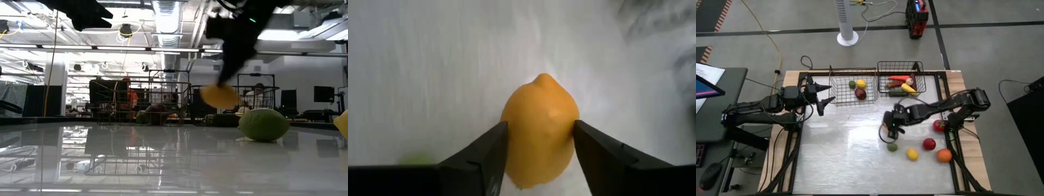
How far would the fingers have to move in a straight line to touch the orange-yellow lemon located at column 540, row 129?
=> 0.6 cm
